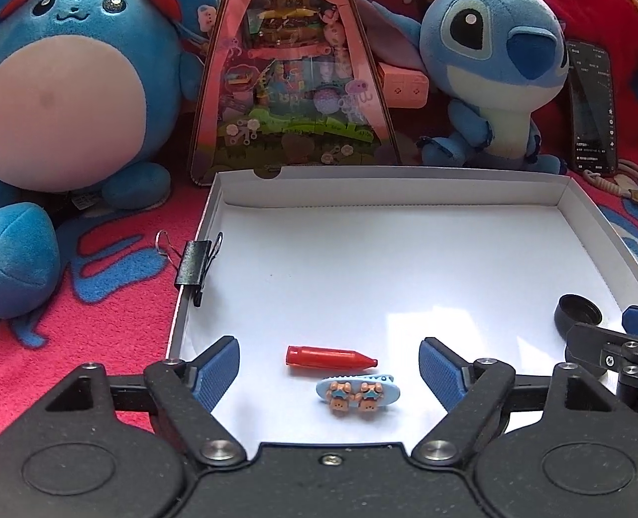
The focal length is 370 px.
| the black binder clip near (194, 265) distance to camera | 0.19 m |
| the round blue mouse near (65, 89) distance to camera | 0.19 m |
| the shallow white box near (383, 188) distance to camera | 0.27 m |
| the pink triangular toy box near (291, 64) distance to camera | 0.26 m |
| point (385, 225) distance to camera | 0.27 m |
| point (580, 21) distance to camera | 0.28 m |
